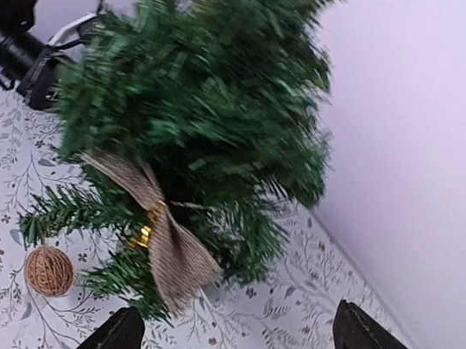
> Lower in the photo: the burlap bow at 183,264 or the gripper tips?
The gripper tips are lower in the photo.
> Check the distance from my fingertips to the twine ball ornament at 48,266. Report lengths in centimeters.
25.4 centimeters in a straight line.
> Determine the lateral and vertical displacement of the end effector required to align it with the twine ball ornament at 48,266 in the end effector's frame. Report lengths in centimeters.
Move the gripper 19.2 centimeters to the left and 10.9 centimeters down.
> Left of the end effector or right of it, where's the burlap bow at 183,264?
I'm going with left.
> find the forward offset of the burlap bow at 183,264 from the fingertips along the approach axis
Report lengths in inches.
Roughly 2.0 inches ahead of the tips.
